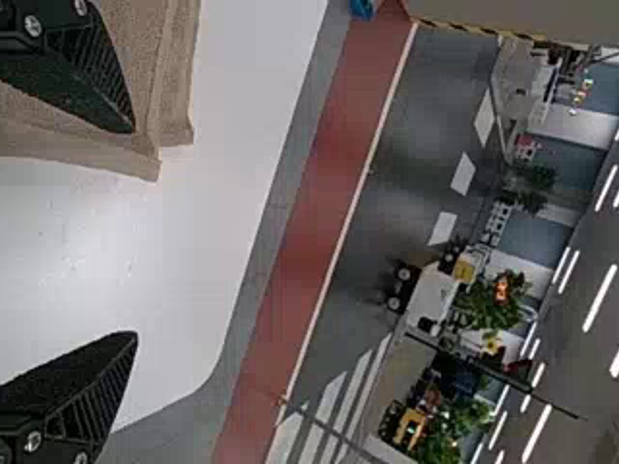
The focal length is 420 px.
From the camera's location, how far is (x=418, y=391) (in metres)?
12.632

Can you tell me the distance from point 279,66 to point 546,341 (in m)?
12.008

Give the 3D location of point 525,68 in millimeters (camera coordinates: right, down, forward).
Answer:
(3020, -2293, 5906)

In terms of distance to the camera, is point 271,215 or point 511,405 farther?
point 511,405

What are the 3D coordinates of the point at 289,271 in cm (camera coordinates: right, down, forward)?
(-12.3, 23.7, 250.9)

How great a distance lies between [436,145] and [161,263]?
15.545ft

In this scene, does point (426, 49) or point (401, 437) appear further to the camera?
point (401, 437)

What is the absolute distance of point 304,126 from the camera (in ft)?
6.739

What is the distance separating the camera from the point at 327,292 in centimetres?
326.9

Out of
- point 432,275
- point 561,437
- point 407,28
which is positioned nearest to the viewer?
point 407,28

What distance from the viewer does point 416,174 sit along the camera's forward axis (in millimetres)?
4413

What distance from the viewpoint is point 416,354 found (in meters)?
9.648

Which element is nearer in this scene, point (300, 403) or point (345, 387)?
point (300, 403)

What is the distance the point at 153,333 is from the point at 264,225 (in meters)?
1.697

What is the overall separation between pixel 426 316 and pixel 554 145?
11.137 m

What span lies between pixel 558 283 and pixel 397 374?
6.952m

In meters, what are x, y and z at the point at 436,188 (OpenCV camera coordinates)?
(1.664, -0.572, 5.566)

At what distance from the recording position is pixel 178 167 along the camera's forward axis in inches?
12.91

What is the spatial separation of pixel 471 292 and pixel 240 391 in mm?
7248

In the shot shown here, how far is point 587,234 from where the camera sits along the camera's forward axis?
11.001 meters

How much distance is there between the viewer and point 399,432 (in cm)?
819.7

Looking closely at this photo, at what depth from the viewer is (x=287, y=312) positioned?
2.710 metres

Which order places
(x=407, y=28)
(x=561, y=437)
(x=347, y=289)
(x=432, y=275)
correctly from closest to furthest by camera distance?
(x=407, y=28) < (x=347, y=289) < (x=432, y=275) < (x=561, y=437)
